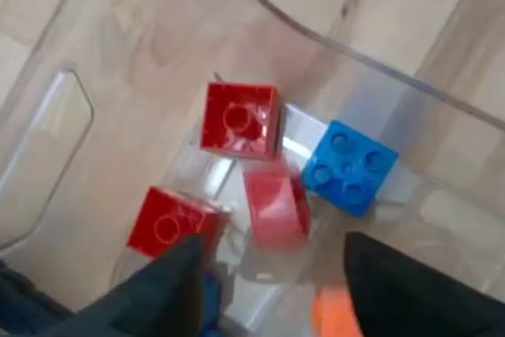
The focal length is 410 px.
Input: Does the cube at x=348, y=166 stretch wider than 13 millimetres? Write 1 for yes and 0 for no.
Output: 1
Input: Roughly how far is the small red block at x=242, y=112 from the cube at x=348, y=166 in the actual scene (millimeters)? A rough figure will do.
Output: 53 millimetres
